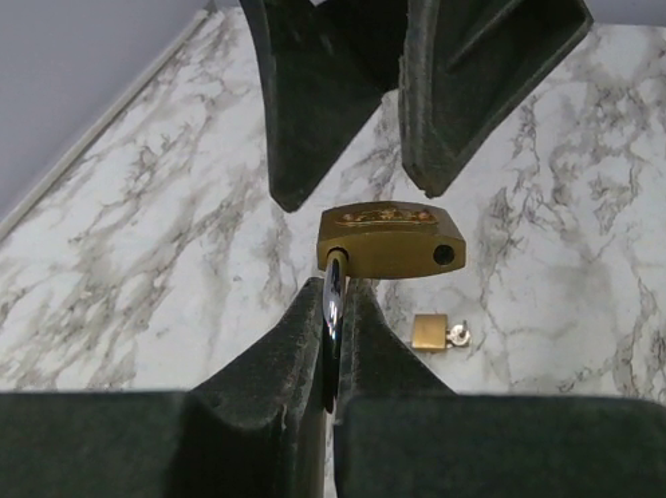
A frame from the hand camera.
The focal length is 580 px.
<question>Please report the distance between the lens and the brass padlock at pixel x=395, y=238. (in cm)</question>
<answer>That's 14.1 centimeters.</answer>
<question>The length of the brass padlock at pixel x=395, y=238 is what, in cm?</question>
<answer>Approximately 3.6 centimeters.</answer>
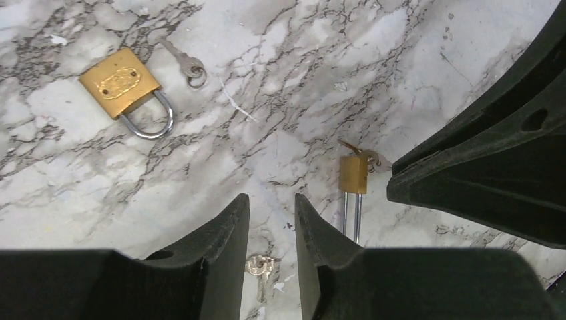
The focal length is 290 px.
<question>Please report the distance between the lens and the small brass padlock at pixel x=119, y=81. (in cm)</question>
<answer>That's 17.9 centimeters.</answer>
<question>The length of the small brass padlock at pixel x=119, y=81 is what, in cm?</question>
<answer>Approximately 5.7 centimeters.</answer>
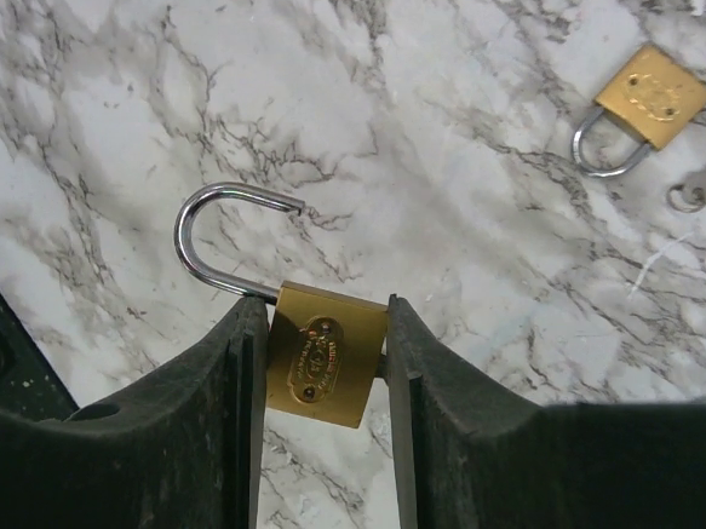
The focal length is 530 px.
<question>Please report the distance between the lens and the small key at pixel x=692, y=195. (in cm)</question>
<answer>That's 23.0 centimeters.</answer>
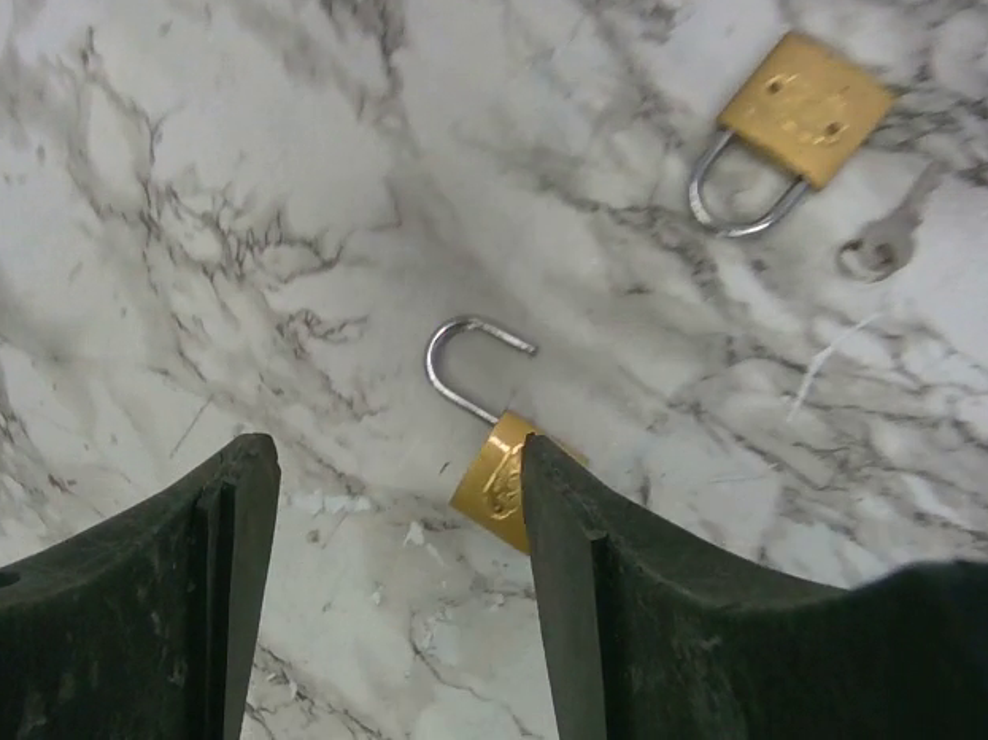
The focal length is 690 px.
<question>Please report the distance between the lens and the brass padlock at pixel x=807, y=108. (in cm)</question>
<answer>That's 19.5 centimeters.</answer>
